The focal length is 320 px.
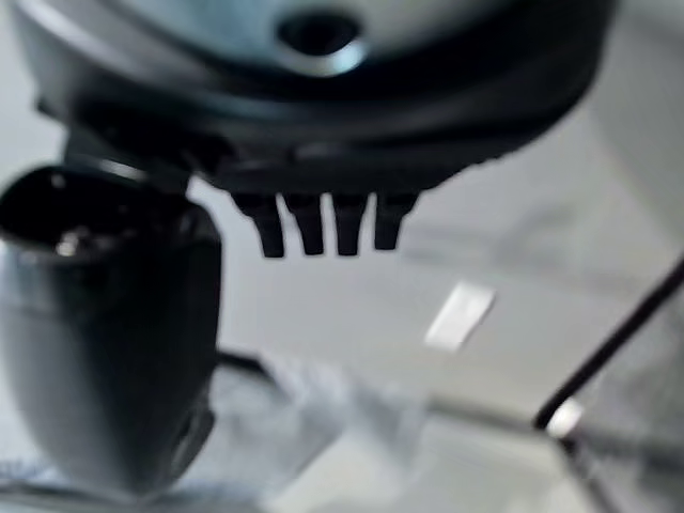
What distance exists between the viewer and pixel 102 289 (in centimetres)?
6.1

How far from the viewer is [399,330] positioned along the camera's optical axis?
747mm

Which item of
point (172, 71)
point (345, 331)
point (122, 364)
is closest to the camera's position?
point (172, 71)

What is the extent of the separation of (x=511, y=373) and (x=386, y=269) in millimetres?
419

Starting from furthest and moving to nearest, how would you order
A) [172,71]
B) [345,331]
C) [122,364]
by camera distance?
[345,331], [122,364], [172,71]

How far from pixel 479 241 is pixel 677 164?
33.5cm

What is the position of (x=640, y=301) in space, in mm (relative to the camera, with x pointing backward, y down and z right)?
(-662, 71, 618)

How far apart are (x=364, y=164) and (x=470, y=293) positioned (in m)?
0.681

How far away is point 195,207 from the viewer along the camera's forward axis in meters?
0.069

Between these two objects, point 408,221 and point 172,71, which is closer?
point 172,71

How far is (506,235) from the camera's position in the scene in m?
0.621

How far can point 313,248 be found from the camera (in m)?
0.154

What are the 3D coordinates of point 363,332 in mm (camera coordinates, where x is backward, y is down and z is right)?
(-758, 154, 53)

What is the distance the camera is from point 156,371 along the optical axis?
7.5 cm

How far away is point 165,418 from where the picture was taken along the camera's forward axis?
0.084 metres

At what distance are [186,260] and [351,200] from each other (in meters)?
0.065

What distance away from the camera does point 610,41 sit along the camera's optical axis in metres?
0.471

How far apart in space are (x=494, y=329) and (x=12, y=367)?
2.581 ft

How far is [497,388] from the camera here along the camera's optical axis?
807mm

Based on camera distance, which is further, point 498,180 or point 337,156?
point 498,180

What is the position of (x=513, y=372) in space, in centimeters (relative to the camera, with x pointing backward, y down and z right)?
(-77.9, 25.3, 41.6)

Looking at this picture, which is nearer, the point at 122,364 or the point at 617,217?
the point at 122,364

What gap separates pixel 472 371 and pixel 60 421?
33.05 inches
